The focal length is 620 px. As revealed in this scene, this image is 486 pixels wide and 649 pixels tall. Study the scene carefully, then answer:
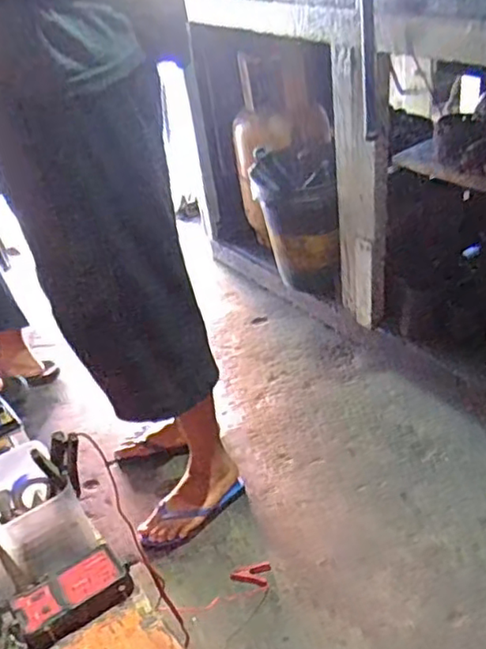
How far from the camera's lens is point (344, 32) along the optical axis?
4.601ft

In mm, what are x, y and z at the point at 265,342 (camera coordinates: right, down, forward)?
(71, 63, 1813)

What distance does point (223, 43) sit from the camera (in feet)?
6.546

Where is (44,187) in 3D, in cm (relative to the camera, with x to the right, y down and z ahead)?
(-26.9, -17.7, 95.5)

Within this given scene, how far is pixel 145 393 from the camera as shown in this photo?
106.6cm

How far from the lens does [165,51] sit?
3.146 feet

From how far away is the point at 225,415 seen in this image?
1597 millimetres

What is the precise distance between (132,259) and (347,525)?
0.661m

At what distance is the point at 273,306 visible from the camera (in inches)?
79.40

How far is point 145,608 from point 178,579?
2.021ft

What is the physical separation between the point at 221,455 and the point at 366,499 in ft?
1.075

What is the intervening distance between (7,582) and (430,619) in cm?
72.3

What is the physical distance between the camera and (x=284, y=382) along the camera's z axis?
1.661 metres

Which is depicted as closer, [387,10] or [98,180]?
[98,180]

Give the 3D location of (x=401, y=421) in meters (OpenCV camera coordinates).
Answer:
(0.387, 0.240, 1.465)

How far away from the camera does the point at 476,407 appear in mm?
1417

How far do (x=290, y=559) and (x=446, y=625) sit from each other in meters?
0.326

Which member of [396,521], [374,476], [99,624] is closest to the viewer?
[99,624]

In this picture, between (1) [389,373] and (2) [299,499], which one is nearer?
(2) [299,499]

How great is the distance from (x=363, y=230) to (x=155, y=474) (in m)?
0.773

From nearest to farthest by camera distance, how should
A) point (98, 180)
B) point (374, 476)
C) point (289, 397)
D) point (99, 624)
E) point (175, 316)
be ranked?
point (99, 624) → point (98, 180) → point (175, 316) → point (374, 476) → point (289, 397)

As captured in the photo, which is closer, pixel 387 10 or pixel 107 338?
pixel 107 338

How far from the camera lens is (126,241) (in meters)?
0.975
